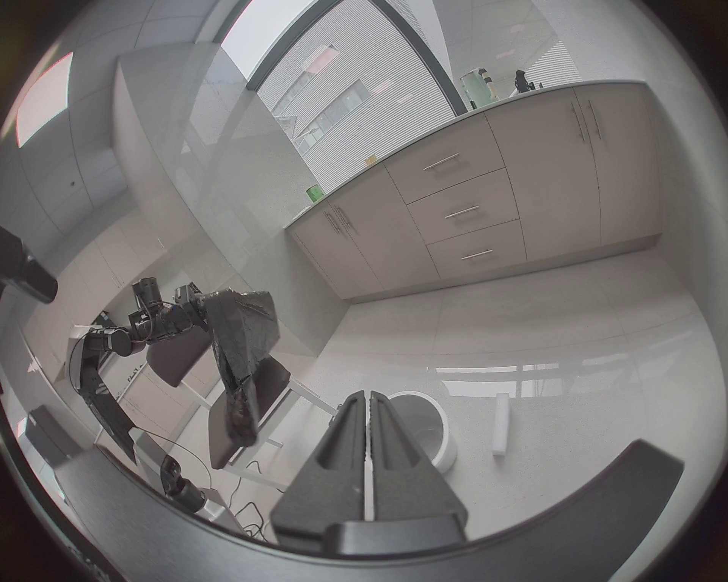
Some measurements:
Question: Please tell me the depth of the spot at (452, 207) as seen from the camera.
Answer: 758mm from the camera.

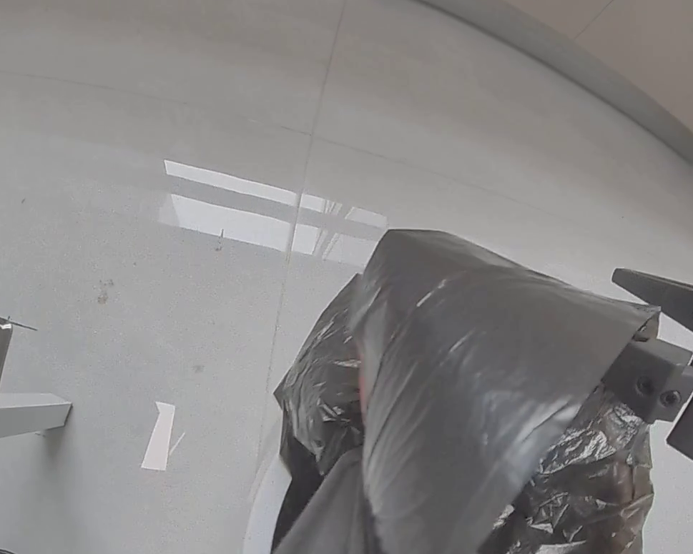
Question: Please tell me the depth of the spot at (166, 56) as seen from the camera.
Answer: 452mm from the camera.

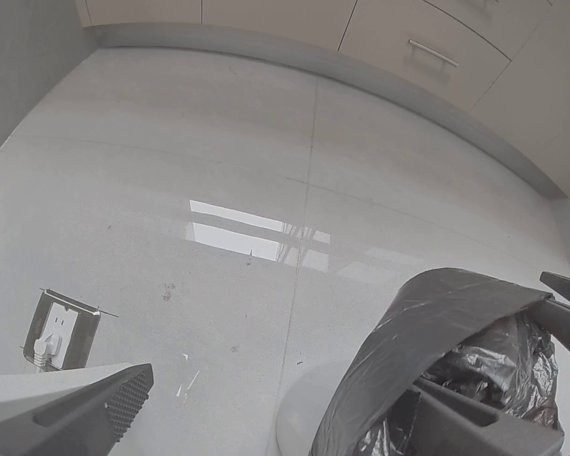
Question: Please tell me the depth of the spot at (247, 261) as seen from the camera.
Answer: 371mm from the camera.

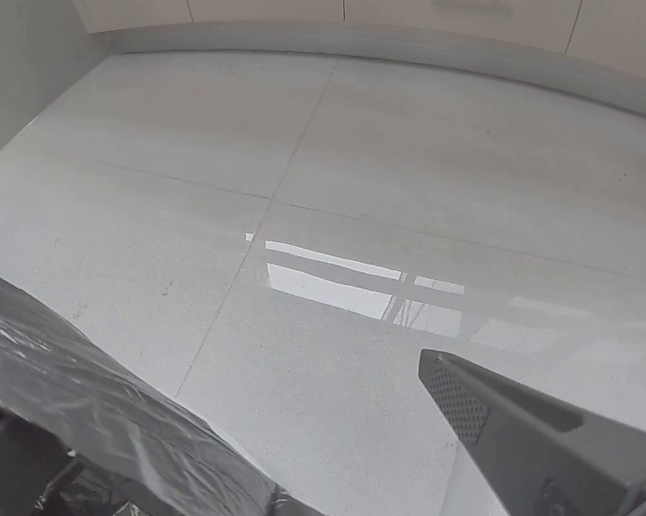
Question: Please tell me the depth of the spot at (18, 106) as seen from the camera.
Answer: 557mm from the camera.

